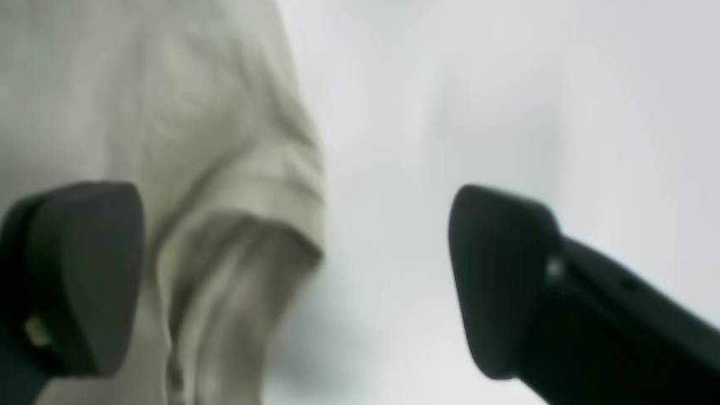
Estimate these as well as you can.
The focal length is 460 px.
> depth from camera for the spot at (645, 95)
Approximately 24.0 centimeters.
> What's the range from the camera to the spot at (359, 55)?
22.1 centimeters, roughly.
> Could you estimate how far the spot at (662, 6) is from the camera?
Its depth is about 24.8 centimeters.
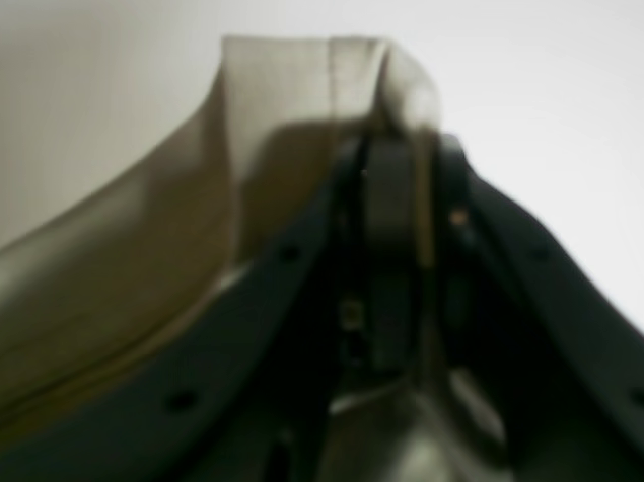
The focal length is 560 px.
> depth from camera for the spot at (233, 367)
Approximately 6.9 centimeters.
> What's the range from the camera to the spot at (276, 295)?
8.0 centimeters, roughly.
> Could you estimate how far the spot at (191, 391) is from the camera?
Its depth is about 6.6 centimeters.
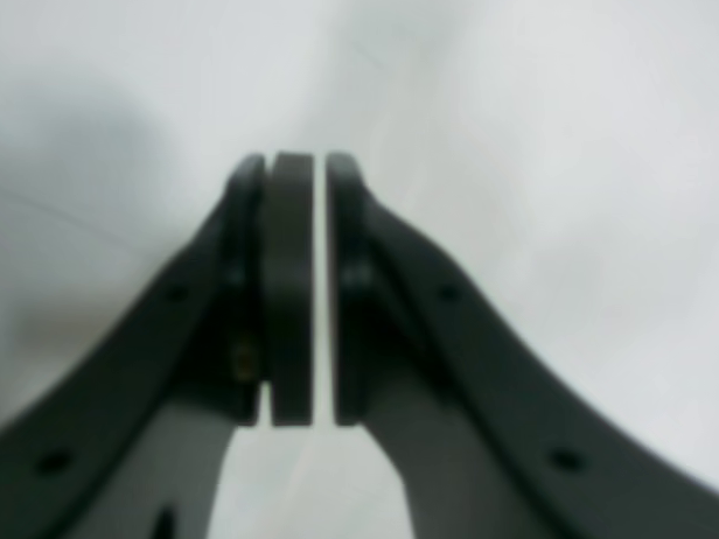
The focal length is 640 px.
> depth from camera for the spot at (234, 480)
Approximately 19.2 centimeters.
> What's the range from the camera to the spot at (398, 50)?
20.3 centimeters, roughly.
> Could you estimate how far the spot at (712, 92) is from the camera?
Its depth is about 21.8 centimeters.
